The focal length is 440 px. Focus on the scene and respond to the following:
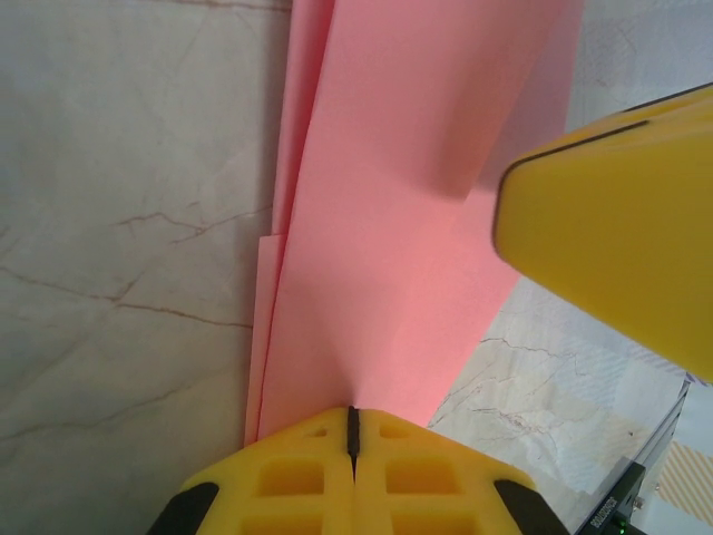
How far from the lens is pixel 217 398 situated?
0.234 ft

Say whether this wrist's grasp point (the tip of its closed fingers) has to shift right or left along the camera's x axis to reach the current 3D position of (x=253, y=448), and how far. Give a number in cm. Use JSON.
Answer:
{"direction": "left", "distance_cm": 1.7}

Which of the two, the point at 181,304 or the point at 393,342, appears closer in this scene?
the point at 181,304

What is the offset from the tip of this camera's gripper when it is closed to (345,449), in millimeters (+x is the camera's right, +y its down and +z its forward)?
(-1, -6, -21)

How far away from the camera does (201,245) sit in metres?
0.062

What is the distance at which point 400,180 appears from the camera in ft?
0.272

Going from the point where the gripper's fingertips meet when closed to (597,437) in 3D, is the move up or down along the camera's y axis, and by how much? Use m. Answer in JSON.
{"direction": "down", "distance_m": 0.071}

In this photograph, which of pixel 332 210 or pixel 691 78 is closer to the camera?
pixel 332 210

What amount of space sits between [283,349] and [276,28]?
0.051 meters

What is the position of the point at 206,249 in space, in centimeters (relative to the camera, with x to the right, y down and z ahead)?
(-2.1, -0.3, 6.3)

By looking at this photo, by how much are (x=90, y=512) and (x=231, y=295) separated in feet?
0.119

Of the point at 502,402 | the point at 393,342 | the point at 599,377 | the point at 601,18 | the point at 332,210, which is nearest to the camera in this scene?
the point at 332,210

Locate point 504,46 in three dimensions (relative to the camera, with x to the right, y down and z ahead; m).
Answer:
(0.033, -0.048, 0.093)

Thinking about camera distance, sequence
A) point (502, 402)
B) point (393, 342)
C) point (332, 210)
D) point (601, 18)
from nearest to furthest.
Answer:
point (332, 210) → point (393, 342) → point (601, 18) → point (502, 402)

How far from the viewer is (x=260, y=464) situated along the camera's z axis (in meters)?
0.068

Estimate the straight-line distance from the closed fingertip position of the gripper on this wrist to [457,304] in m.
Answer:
0.041

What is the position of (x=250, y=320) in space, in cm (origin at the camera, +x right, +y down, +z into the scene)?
(-1.6, 0.8, 7.2)

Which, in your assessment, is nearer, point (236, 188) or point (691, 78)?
point (236, 188)

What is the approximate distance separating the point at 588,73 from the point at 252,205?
0.120m

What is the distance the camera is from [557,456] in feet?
0.721

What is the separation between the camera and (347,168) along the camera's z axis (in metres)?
0.074

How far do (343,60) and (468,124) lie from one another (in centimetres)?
3.4

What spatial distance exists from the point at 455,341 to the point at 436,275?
25 millimetres

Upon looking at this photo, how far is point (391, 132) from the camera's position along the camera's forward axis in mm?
78

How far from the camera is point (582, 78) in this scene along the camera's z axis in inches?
5.10

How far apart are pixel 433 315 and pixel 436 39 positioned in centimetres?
5.9

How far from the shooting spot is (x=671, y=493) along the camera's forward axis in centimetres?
57.5
